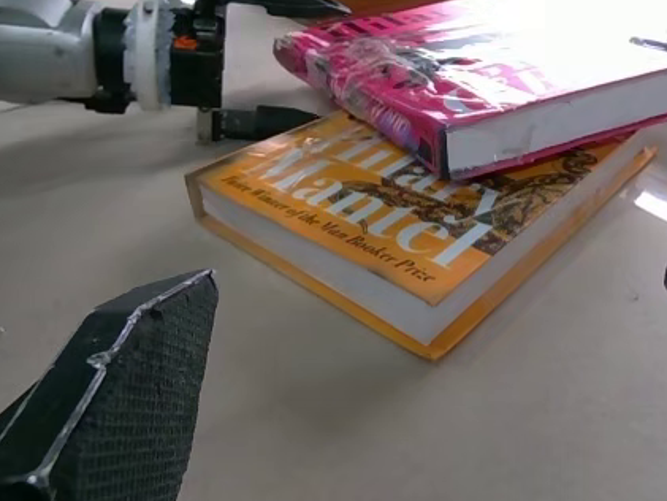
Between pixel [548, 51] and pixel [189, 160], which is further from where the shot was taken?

pixel [189, 160]

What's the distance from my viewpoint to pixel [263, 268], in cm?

approximately 30.5 cm

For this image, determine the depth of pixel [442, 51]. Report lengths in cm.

approximately 35.0 cm

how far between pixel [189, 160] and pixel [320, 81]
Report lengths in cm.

approximately 9.4 cm

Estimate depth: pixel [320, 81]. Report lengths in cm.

approximately 36.4 cm

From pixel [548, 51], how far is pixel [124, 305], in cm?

approximately 31.4 cm

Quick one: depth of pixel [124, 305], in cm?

approximately 8.0 cm

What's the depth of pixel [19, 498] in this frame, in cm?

approximately 5.8 cm

